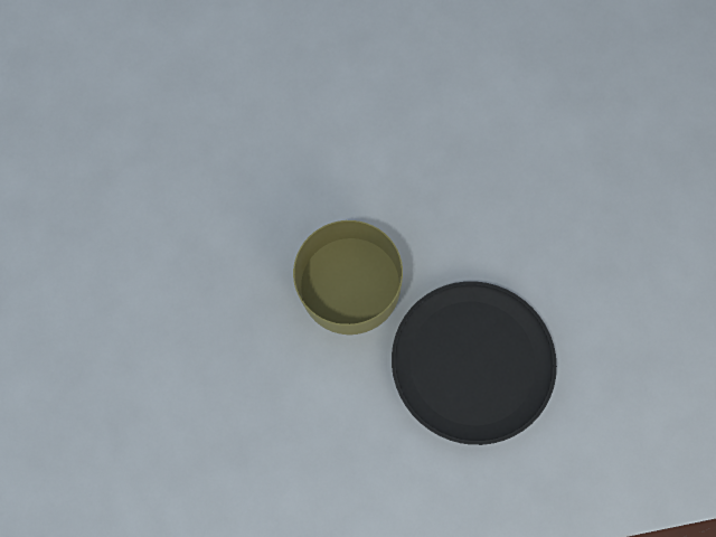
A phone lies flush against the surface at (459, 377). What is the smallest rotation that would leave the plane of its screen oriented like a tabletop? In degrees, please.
0
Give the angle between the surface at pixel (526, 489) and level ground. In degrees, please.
0
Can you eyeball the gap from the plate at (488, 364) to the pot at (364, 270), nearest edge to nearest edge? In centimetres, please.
1.3
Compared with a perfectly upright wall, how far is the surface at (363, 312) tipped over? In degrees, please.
90
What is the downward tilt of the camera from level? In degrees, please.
73
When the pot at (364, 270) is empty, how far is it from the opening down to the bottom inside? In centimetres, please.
4.6
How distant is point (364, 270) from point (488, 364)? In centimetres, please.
14.9
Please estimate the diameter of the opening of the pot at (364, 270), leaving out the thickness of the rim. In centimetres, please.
9.8
